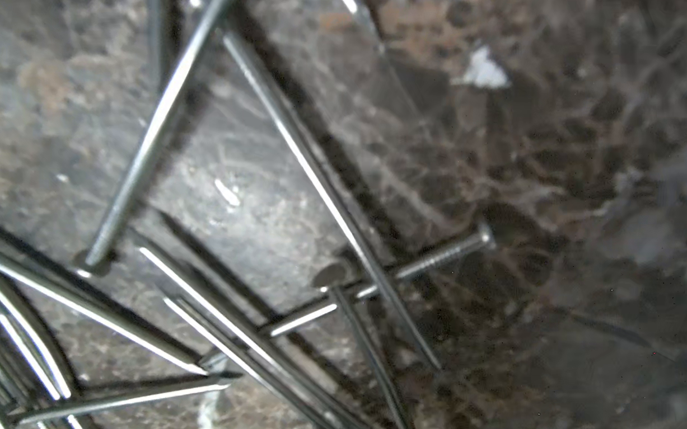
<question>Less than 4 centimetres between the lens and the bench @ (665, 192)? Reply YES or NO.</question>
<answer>NO.</answer>
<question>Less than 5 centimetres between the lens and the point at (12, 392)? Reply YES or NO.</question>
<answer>NO.</answer>
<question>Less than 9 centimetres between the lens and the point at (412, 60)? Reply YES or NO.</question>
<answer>YES.</answer>
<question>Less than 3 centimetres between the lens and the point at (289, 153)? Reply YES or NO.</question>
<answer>NO.</answer>
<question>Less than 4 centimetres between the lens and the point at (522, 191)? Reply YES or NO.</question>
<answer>NO.</answer>
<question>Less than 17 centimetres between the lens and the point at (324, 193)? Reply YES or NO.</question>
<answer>YES.</answer>
